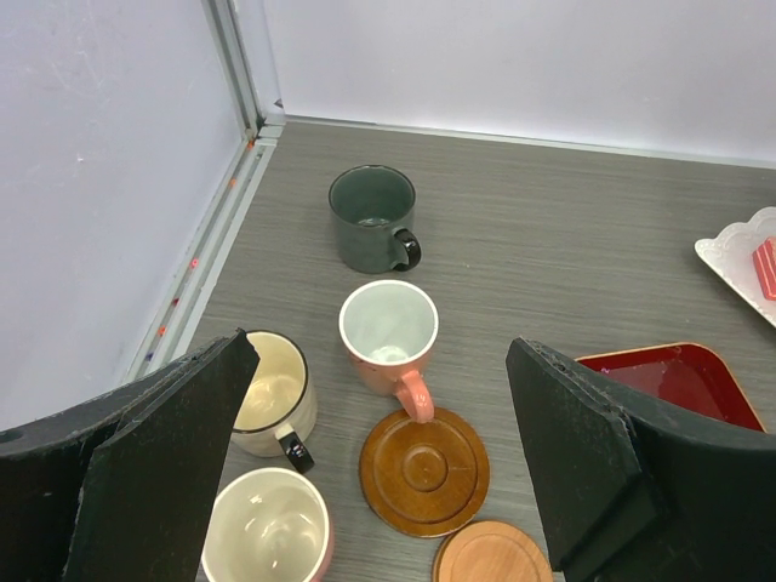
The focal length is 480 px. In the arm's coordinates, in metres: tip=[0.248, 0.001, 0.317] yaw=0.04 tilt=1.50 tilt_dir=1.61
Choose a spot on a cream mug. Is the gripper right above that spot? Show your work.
Cream mug: at (389, 320)
Where the gripper would land: (386, 521)
Error right in the picture ≈ 0.005 m
Error up in the picture ≈ 0.166 m
Picture right, in the arm's axes = (cos(yaw), sin(yaw)) = (cos(0.04), sin(0.04)) = (0.999, 0.040)
Picture up, in the arm's axes = (-sin(yaw), cos(yaw)) = (-0.040, 0.999)
Move = error right × picture right + error up × picture up = 0.005 × (0.999, 0.040) + 0.166 × (-0.040, 0.999) = (-0.002, 0.166) m
Goal = tip + move = (0.248, 0.001) + (-0.002, 0.166) = (0.246, 0.167) m
Length of the move = √((-0.002)² + 0.166²) = 0.166 m
Lined up (within 0.02 m)? 0.166 ≥ 0.02, so no
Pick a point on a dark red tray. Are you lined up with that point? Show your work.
Dark red tray: at (685, 375)
Where the gripper would land: (386, 521)
Error right in the picture ≈ 0.299 m
Error up in the picture ≈ 0.131 m
Picture right, in the arm's axes = (cos(yaw), sin(yaw)) = (cos(0.04), sin(0.04)) = (0.999, 0.040)
Picture up, in the arm's axes = (-sin(yaw), cos(yaw)) = (-0.040, 0.999)
Move = error right × picture right + error up × picture up = 0.299 × (0.999, 0.040) + 0.131 × (-0.040, 0.999) = (0.293, 0.143) m
Goal = tip + move = (0.248, 0.001) + (0.293, 0.143) = (0.541, 0.144) m
Length of the move = √(0.293² + 0.143²) = 0.326 m
Lined up (within 0.02 m)? 0.326 ≥ 0.02, so no
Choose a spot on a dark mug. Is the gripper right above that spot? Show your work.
Dark mug: at (370, 197)
Where the gripper would land: (386, 521)
Error right in the picture ≈ -0.015 m
Error up in the picture ≈ 0.330 m
Picture right, in the arm's axes = (cos(yaw), sin(yaw)) = (cos(0.04), sin(0.04)) = (0.999, 0.040)
Picture up, in the arm's axes = (-sin(yaw), cos(yaw)) = (-0.040, 0.999)
Move = error right × picture right + error up × picture up = -0.015 × (0.999, 0.040) + 0.330 × (-0.040, 0.999) = (-0.028, 0.329) m
Goal = tip + move = (0.248, 0.001) + (-0.028, 0.329) = (0.220, 0.330) m
Length of the move = √((-0.028)² + 0.329²) = 0.330 m
Lined up (within 0.02 m)? 0.330 ≥ 0.02, so no
